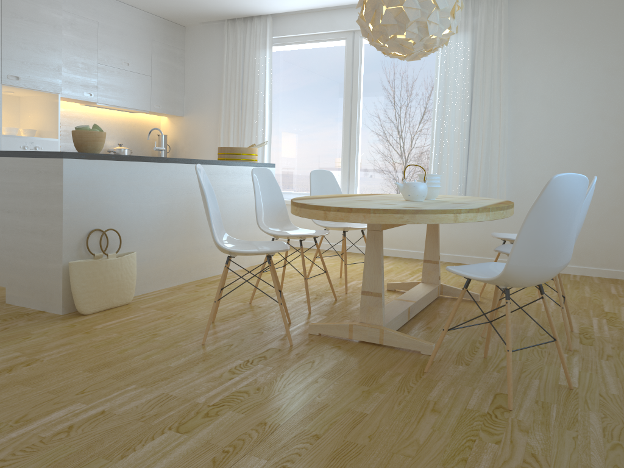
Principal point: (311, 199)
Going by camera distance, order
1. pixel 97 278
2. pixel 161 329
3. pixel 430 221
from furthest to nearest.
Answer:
1. pixel 97 278
2. pixel 161 329
3. pixel 430 221

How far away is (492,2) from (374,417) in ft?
14.8

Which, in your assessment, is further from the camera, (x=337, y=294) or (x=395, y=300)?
(x=337, y=294)

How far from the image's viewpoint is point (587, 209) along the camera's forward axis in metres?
2.82

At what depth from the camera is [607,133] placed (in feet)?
16.0

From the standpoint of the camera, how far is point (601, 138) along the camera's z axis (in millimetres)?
4893

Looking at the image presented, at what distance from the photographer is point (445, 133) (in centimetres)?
542

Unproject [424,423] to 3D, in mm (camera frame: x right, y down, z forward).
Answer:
(396, 789, 1901)

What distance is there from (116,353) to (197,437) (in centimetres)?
95

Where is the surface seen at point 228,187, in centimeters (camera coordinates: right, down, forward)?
(-70, -11, 457)

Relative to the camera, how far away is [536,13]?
5101 mm

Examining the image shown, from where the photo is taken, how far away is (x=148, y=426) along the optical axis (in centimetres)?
182

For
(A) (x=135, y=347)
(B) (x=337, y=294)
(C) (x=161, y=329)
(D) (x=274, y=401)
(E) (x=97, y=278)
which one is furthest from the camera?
(B) (x=337, y=294)

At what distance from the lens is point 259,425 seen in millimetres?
1850

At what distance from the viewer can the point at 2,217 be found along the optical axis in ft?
11.0

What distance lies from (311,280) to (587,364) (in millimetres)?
2234

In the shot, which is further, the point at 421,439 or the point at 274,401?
the point at 274,401

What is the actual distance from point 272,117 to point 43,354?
4339 mm

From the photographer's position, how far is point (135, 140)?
268 inches

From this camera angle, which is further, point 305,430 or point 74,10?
point 74,10

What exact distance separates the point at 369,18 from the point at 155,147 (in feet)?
5.70

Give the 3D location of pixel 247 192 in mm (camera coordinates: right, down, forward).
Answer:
(-580, -69, 4820)

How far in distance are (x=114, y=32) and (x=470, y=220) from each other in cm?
486
